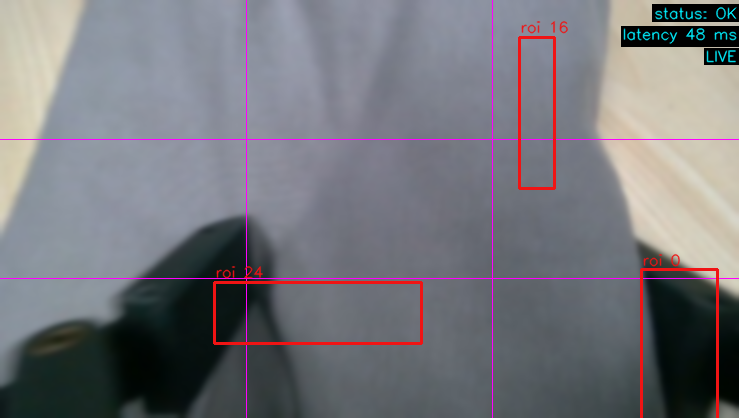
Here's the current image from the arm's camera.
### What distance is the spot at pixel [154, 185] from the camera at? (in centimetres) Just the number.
10.4

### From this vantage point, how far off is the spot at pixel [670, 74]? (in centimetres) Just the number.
12.4

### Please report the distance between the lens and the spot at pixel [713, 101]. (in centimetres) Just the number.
11.9

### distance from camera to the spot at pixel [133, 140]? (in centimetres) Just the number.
11.3

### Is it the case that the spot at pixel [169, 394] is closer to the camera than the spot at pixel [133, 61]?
yes

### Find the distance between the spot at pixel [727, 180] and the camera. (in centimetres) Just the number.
10.9

